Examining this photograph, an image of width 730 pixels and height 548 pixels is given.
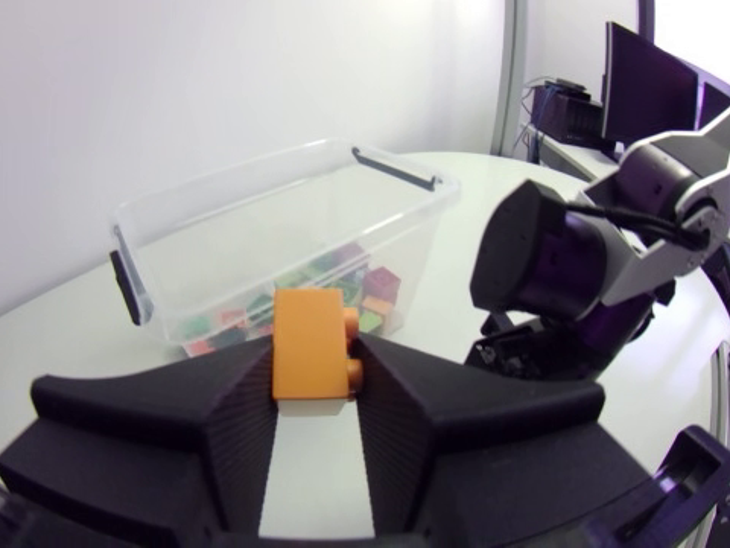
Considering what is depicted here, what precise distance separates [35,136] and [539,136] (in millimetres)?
1564

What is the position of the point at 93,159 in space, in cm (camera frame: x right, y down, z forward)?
(-40.5, -17.0, 38.0)

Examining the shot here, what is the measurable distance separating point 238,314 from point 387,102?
80.3cm

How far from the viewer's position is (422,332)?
397mm

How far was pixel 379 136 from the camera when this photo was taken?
858mm

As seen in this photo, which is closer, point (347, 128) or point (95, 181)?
point (95, 181)

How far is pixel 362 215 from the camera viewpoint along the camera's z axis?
41.9 centimetres

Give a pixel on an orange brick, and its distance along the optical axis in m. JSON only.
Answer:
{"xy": [312, 349], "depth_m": 0.090}

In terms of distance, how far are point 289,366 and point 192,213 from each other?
0.274m

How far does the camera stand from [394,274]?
0.312 m

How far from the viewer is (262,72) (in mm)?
530

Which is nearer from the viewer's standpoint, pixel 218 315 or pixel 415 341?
pixel 218 315

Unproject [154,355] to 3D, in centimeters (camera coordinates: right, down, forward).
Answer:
(-23.7, 9.9, 33.4)

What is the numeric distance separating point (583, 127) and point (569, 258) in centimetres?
139.2

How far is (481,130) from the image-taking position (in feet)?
4.233

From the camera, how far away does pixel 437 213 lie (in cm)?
28.0

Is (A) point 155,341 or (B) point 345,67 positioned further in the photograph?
(B) point 345,67

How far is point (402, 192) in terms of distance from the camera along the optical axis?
0.364m

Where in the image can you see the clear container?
[257, 251]
